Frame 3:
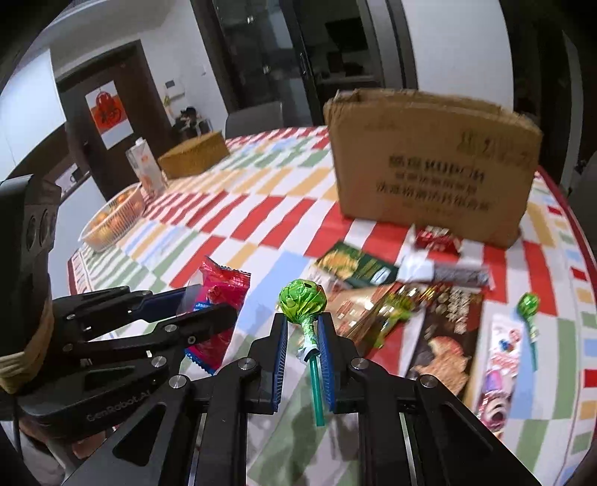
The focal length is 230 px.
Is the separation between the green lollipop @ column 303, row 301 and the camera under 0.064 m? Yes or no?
no
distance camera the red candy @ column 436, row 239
Roughly 0.216 m from the viewpoint.
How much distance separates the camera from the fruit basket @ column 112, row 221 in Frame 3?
I'd estimate 0.451 m.
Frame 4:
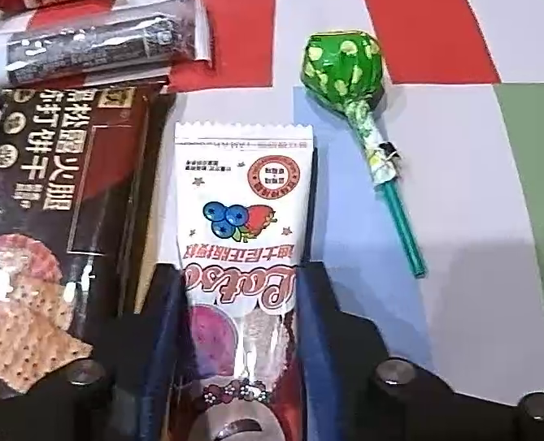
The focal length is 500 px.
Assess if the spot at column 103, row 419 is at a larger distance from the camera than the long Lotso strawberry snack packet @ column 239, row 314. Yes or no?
no
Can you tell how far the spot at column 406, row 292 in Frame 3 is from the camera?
The spot at column 406, row 292 in Frame 3 sits about 0.182 m away.
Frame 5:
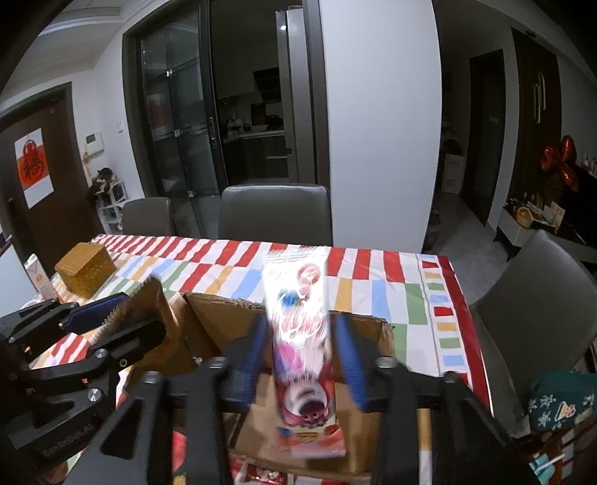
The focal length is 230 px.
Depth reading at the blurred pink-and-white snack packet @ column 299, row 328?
Estimated at 0.112 m.
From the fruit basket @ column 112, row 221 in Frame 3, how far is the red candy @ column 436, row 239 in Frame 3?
About 0.692 m apart.
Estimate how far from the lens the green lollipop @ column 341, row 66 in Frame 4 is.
Somewhere near 0.136 m.
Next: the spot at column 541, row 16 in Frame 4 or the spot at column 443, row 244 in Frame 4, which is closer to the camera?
The spot at column 443, row 244 in Frame 4 is closer to the camera.
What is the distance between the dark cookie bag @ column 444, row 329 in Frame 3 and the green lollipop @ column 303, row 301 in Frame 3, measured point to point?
roughly 0.125 m
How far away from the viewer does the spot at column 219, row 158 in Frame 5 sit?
The camera is 1.369 m from the spot at column 219, row 158 in Frame 5.
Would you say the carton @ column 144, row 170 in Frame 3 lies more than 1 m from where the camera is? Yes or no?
no
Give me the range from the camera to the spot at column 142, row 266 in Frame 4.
The spot at column 142, row 266 in Frame 4 sits about 0.134 m away.
